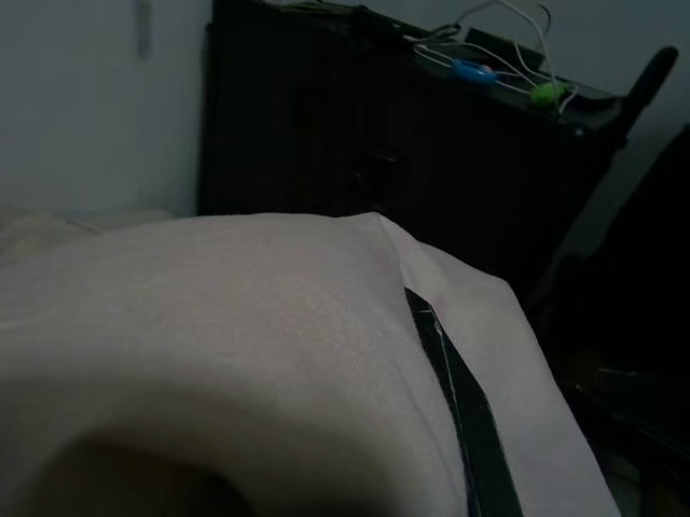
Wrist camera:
From the lens, the point at (485, 420) is about 6.7 centimetres away.
Subtracting the depth of the point at (8, 383) from that of the point at (488, 44) gives 70.0 centimetres.
Looking at the point at (419, 37) and the point at (433, 263), what sits nearer the lens is the point at (433, 263).
